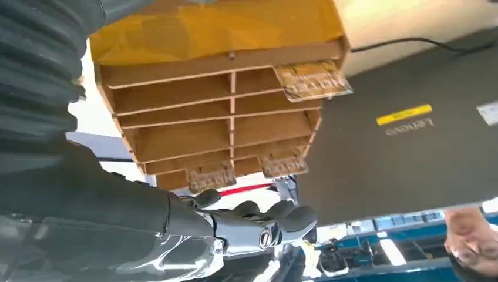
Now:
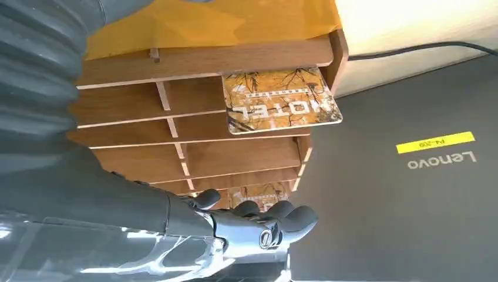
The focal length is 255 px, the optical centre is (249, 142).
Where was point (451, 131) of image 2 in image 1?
[415, 105]
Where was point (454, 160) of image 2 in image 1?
[419, 126]
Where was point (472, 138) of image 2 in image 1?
[430, 109]
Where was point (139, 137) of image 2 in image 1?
[207, 113]
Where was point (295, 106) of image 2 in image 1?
[323, 83]
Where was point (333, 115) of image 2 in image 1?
[346, 87]
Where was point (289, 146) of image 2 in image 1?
[302, 120]
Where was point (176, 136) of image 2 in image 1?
[233, 111]
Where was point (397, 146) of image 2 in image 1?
[377, 119]
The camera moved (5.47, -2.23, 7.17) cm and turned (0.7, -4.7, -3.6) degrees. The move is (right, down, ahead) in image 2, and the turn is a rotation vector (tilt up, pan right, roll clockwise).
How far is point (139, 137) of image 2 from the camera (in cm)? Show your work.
Match in image 1: (207, 113)
Lens distortion: small
Corrected for the turn = (207, 113) rotated by (-0.7, 4.7, 3.6) degrees = (230, 115)
Parallax in x = 230 - 139 = 91 px
Pixels from centre = 230 - 249 = -19 px
Depth = (focal length * move right - pixels from centre * move ahead) / parallax = (255 * 5.47 - (-19) * 7.17) / 91 = (1394.85 - (-136.23)) / 91 = 1531.08 / 91 = 16.8 cm
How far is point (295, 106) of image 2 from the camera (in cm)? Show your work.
Match in image 1: (323, 83)
Lens distortion: small
Corrected for the turn = (323, 83) rotated by (-0.7, 4.7, 3.6) degrees = (350, 90)
Parallax in x = 350 - 295 = 55 px
Pixels from centre = 350 - 249 = 101 px
Depth = (focal length * move right - pixels from centre * move ahead) / parallax = (255 * 5.47 - 101 * 7.17) / 55 = (1394.85 - 724.17) / 55 = 670.68 / 55 = 12.2 cm
